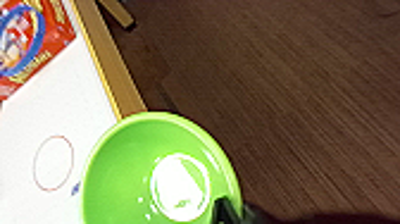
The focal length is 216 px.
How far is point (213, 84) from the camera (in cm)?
121.6
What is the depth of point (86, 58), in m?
0.513
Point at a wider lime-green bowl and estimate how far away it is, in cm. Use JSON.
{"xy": [143, 172], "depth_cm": 20.7}
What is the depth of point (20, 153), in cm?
51.1
